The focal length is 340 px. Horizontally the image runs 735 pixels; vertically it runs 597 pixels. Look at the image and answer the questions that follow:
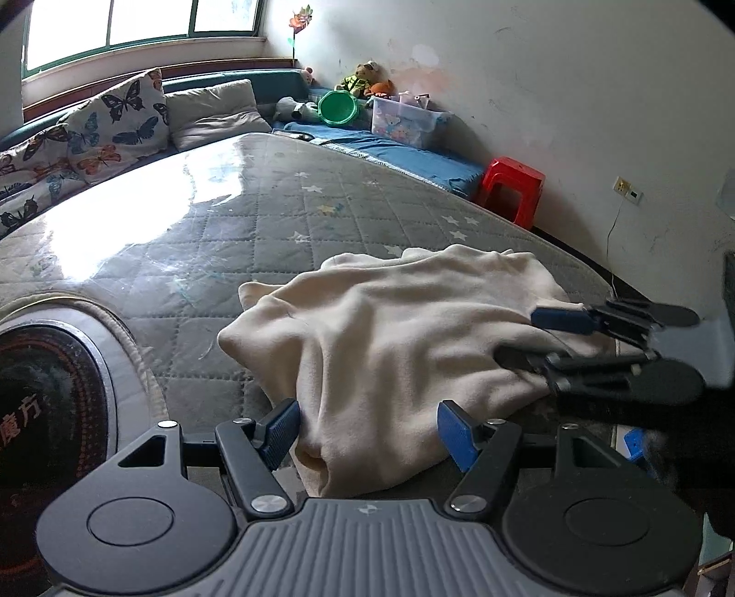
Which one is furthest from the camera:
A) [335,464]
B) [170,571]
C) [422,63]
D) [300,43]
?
[300,43]

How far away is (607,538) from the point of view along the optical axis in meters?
0.042

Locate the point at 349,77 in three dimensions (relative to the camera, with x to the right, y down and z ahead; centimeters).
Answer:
(-14.7, -169.9, 190.3)

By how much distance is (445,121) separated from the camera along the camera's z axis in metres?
1.687

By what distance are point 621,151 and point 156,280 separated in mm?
2064

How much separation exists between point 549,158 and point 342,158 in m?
1.618

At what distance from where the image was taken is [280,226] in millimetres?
335

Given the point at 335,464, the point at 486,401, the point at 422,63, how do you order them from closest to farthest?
1. the point at 335,464
2. the point at 486,401
3. the point at 422,63

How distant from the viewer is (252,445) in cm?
8.8

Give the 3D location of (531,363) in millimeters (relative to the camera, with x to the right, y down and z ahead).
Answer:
(102, 25, 201)

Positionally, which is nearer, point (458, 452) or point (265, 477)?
point (265, 477)

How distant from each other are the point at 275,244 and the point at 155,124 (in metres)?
1.641

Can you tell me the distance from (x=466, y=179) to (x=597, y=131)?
85.2 cm

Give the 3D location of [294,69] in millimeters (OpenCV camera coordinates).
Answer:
(-586, -1957, 2037)

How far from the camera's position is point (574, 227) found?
1.686 meters

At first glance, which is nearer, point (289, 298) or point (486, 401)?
point (486, 401)

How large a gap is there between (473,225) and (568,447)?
391 mm

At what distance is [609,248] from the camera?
161.0cm

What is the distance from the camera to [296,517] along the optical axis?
5.7 cm

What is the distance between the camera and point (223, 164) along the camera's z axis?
0.445 meters

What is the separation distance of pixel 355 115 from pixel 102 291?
6.673ft

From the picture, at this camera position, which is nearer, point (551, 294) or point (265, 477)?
point (265, 477)

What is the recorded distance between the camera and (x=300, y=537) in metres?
0.051
